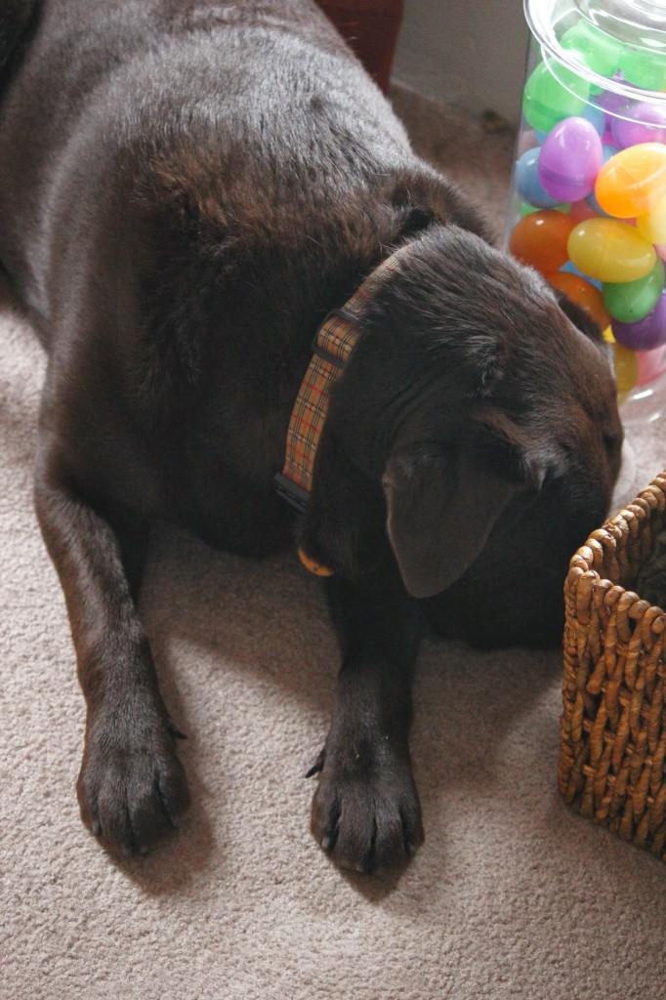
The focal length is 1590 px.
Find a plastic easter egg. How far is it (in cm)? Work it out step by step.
Pixel: (610, 250)
Edges: (569, 239), (654, 263)
Size in pixels = √((654 - 569)² + (263 - 239)²) = 88 px
Actual size ≈ 5.7 cm
Depth = focal length · actual size / size in pixels = 1590 · 5.7 / 88 = 103.0 cm
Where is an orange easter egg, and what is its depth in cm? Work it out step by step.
Pixel: (542, 239)
Edges: (523, 263), (564, 213)
Size in pixels = √((564 - 523)² + (263 - 213)²) = 65 px
Actual size ≈ 4.3 cm
Depth = focal length · actual size / size in pixels = 1590 · 4.3 / 65 = 105.2 cm
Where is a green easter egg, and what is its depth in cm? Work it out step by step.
Pixel: (553, 97)
Edges: (524, 114), (581, 79)
Size in pixels = √((581 - 524)² + (114 - 79)²) = 67 px
Actual size ≈ 4.4 cm
Depth = focal length · actual size / size in pixels = 1590 · 4.4 / 67 = 104.4 cm
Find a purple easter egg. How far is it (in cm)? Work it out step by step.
Pixel: (570, 160)
Edges: (562, 201), (579, 117)
Size in pixels = √((579 - 562)² + (201 - 117)²) = 86 px
Actual size ≈ 5.6 cm
Depth = focal length · actual size / size in pixels = 1590 · 5.6 / 86 = 103.5 cm
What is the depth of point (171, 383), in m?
0.897
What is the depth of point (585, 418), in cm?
87.2
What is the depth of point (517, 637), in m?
0.963
